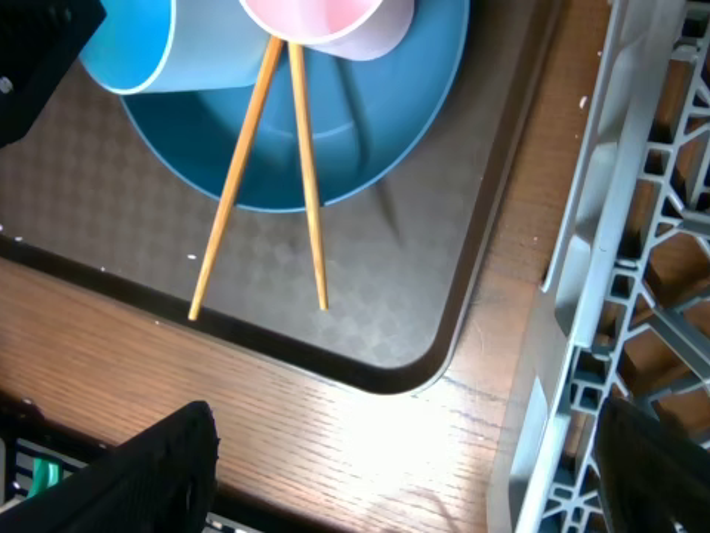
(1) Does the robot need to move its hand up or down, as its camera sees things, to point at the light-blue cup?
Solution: up
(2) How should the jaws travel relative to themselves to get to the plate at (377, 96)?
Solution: 1.2 cm to the left / 4.4 cm up / 22.3 cm forward
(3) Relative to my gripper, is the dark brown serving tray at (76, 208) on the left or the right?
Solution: left
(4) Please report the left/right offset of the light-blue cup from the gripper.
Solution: 9.6 cm to the left
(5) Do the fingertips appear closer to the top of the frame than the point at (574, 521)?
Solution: yes
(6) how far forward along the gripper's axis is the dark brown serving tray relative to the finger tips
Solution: 25.8 cm
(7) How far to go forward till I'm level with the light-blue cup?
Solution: 15.0 cm
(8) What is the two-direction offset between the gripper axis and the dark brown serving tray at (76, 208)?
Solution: 23.4 cm to the left / 3.5 cm down
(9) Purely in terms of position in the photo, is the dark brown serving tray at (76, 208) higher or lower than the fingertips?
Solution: higher
